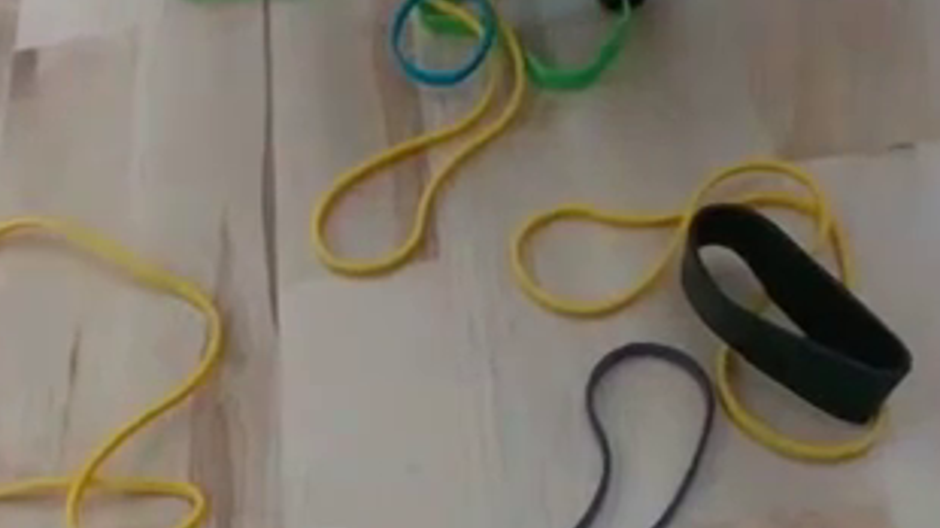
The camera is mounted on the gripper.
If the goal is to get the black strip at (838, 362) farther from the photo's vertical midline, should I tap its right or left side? Left.
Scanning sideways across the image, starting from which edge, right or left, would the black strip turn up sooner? Right.
